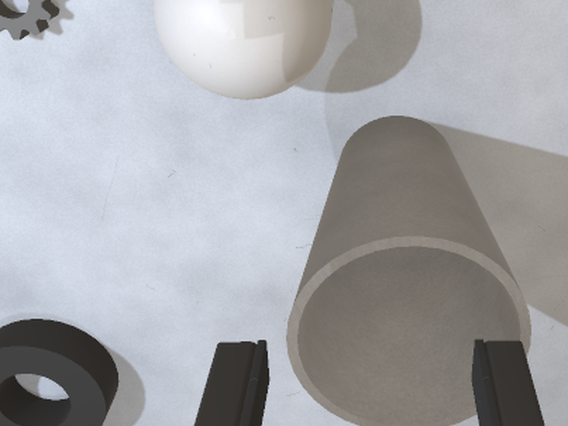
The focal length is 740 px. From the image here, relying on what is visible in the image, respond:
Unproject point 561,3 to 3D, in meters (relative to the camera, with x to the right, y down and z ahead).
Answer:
(0.101, -0.077, 0.261)

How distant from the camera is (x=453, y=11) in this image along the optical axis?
26.7cm

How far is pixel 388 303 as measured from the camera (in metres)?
0.261

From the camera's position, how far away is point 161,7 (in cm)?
23.3

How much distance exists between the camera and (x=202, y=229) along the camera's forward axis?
1.056 ft

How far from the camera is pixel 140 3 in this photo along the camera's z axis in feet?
0.916

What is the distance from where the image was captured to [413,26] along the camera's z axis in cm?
27.1

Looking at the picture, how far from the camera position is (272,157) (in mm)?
303

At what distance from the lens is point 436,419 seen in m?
0.216

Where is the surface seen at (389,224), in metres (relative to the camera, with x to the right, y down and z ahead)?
(0.028, 0.003, 0.195)

